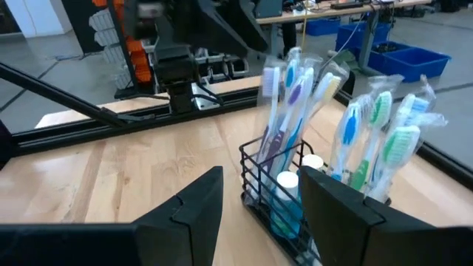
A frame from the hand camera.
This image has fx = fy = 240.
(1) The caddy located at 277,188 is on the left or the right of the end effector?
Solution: right
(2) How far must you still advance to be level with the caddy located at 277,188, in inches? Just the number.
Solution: 4.6
